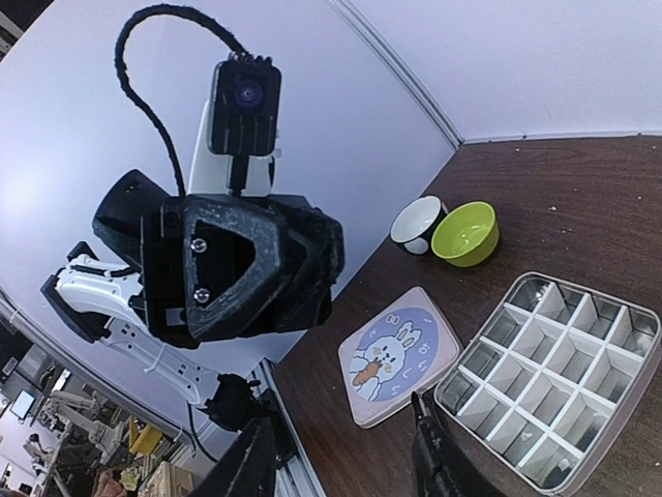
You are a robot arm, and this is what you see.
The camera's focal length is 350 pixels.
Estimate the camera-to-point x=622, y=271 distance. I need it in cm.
roughly 31.2 centimetres
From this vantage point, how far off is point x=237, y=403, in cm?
roughly 51.5 centimetres
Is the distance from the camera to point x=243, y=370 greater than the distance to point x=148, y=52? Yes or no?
yes
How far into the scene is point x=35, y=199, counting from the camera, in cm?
roughly 53.3 centimetres
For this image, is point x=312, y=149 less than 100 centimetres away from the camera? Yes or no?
yes
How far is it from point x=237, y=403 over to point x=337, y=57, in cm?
roughly 73.5 centimetres
